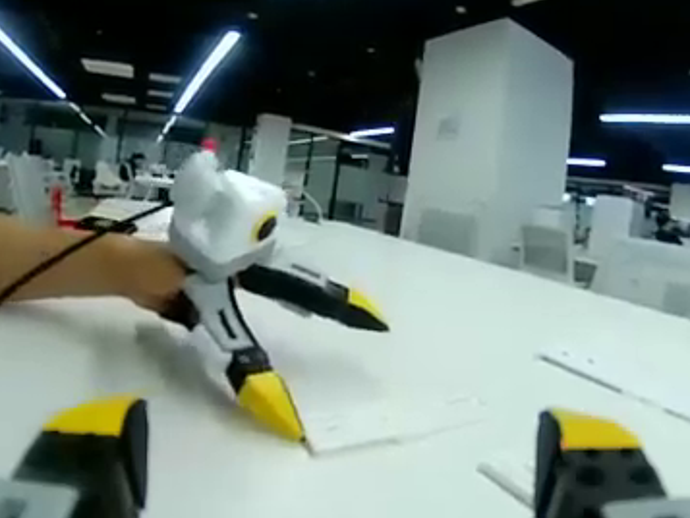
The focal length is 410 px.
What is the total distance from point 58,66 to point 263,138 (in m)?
3.014

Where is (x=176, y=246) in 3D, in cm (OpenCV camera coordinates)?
(-12.5, -0.7, 28.3)

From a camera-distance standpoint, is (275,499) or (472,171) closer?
(275,499)

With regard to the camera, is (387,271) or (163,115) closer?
(387,271)

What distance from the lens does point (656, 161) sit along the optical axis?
3622mm

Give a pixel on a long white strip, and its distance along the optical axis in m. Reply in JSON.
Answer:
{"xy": [650, 389], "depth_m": 0.317}

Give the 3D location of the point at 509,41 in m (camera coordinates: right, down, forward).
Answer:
(1.219, -1.551, 2.475)

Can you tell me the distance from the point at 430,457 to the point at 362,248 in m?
0.870

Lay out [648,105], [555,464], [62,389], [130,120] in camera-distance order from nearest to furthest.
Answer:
[555,464] < [62,389] < [648,105] < [130,120]

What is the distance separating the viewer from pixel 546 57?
2714 millimetres

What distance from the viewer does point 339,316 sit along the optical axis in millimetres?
351

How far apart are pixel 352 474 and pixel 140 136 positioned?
18.325ft

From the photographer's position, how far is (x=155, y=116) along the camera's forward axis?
4.794 meters

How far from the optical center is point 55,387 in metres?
0.213

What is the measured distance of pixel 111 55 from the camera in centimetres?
375.6

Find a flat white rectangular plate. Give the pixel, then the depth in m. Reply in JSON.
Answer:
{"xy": [389, 428], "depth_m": 0.260}

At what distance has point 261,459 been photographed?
0.680 ft

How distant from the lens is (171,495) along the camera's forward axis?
16.1cm

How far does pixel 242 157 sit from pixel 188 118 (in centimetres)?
91.5
